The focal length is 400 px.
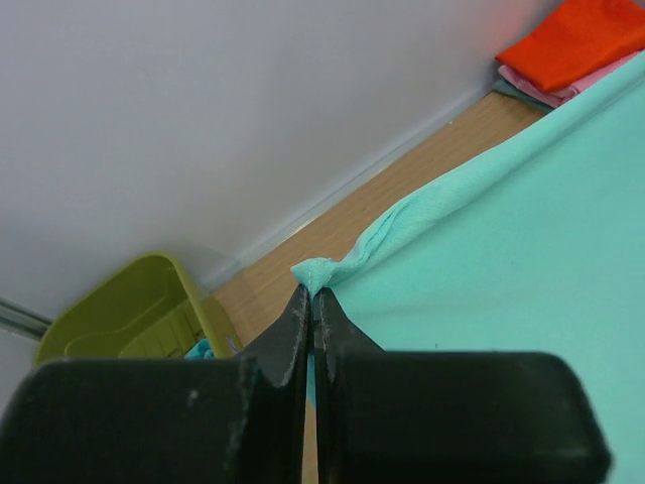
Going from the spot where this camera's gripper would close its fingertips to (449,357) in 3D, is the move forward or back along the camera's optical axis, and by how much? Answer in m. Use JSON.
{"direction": "back", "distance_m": 0.114}

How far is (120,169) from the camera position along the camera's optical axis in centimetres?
55.4

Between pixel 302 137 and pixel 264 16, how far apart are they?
20.7cm

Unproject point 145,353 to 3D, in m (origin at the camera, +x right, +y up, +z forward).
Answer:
(-0.327, -0.201, 0.724)

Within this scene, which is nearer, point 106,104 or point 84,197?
point 106,104

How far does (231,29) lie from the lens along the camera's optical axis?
514 millimetres

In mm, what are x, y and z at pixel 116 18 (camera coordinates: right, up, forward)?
(-234, 255, 442)

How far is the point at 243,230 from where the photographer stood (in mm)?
758

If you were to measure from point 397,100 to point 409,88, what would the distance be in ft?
0.10

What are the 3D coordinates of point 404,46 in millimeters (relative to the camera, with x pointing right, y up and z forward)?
(140, 341, 679)

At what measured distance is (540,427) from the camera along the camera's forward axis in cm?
3.1

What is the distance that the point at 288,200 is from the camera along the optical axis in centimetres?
77.0

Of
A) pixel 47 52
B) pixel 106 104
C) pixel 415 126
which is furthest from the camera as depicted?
pixel 415 126

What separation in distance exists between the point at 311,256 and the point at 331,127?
238mm

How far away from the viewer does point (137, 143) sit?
544mm

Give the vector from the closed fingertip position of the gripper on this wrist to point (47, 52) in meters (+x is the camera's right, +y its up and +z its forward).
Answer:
(-0.299, 0.228, 0.280)

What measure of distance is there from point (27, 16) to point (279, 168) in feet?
1.28

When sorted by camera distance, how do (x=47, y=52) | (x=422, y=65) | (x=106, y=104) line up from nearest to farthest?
(x=47, y=52)
(x=106, y=104)
(x=422, y=65)

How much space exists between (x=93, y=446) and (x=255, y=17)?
1.929ft

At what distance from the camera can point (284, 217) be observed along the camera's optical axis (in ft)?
2.60

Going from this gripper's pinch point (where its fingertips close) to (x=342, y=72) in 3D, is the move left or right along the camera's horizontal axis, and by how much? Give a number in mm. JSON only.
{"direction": "right", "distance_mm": 34}

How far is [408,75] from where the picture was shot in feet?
2.38

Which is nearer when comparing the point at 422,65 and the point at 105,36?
the point at 105,36

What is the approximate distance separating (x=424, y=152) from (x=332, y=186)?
19.9 cm

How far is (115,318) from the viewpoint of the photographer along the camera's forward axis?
2.277 feet

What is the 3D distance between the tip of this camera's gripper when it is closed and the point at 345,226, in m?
0.62

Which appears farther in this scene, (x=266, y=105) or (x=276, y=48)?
(x=266, y=105)
